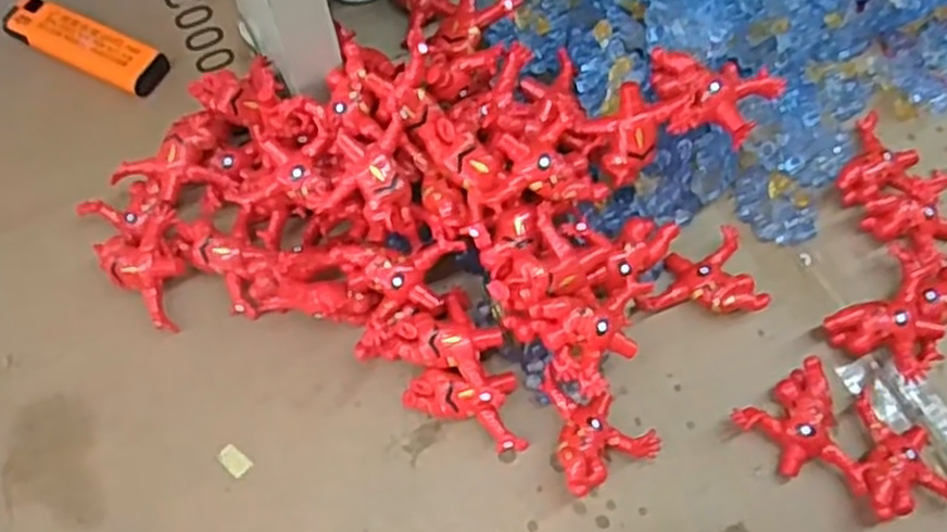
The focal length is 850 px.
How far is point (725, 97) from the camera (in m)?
0.308
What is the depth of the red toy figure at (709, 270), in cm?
33.8
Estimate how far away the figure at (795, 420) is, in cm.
31.2
